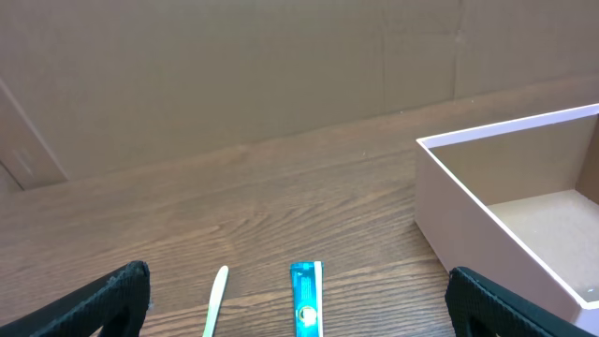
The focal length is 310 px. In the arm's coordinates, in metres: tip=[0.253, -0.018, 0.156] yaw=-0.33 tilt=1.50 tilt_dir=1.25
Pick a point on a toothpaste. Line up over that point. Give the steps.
Toothpaste: at (306, 300)
Going straight down, the gripper lands: below the picture
Offset right in the picture: about -0.019 m
Offset up in the picture: about 0.105 m
Picture right, in the arm's axes = (cos(yaw), sin(yaw)) = (cos(-0.33), sin(-0.33)) = (0.946, -0.324)
Picture up, in the arm's axes = (-sin(yaw), cos(yaw)) = (0.324, 0.946)
Move = offset right * picture right + offset up * picture up = -0.019 * (0.946, -0.324) + 0.105 * (0.324, 0.946) = (0.016, 0.105) m
New position = tip + move = (0.253, -0.018) + (0.016, 0.105) = (0.269, 0.087) m
Length of the move = sqrt(0.016^2 + 0.105^2) = 0.106 m
Lined up before moving (within 0.02 m)? 0.106 >= 0.02, so no
